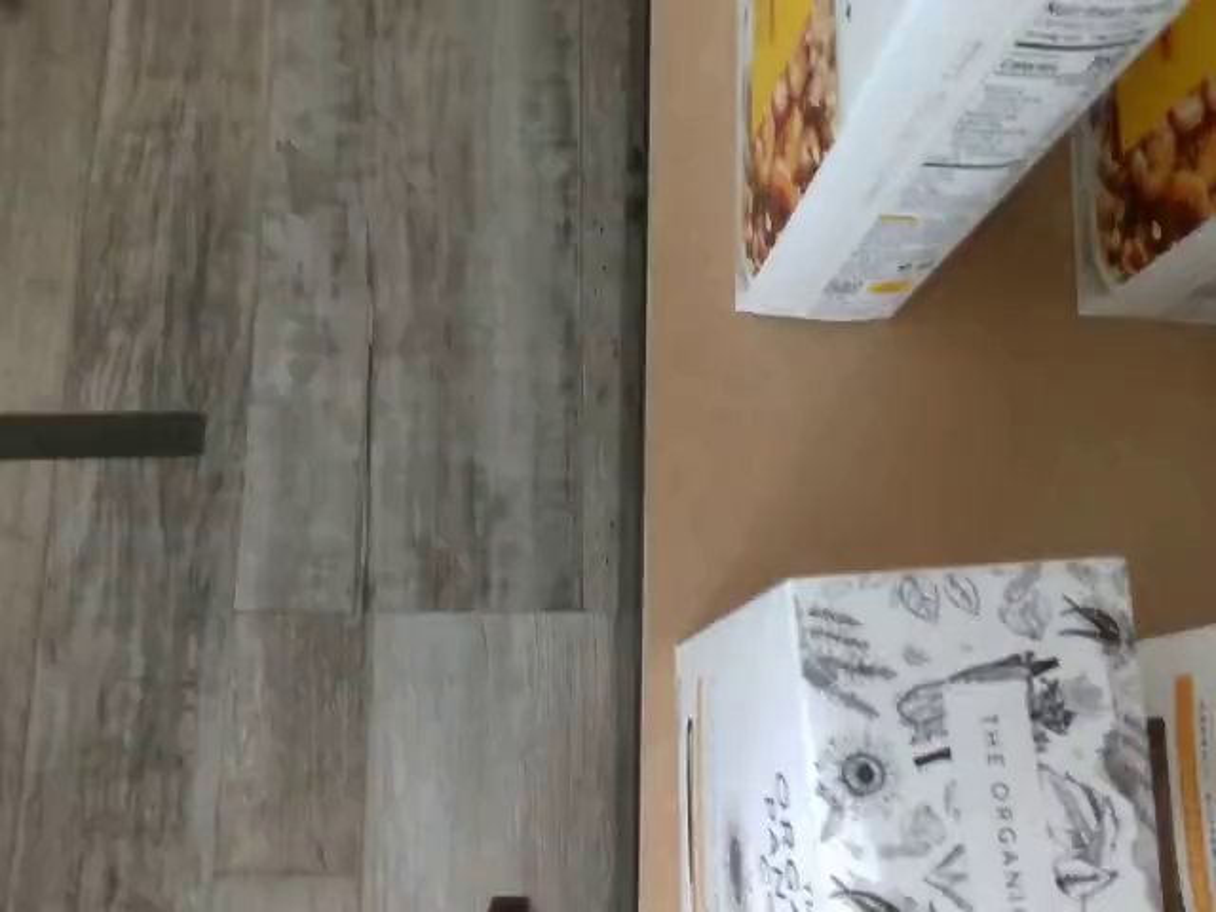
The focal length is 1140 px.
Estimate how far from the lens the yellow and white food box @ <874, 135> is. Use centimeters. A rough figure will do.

Close to 29 cm.

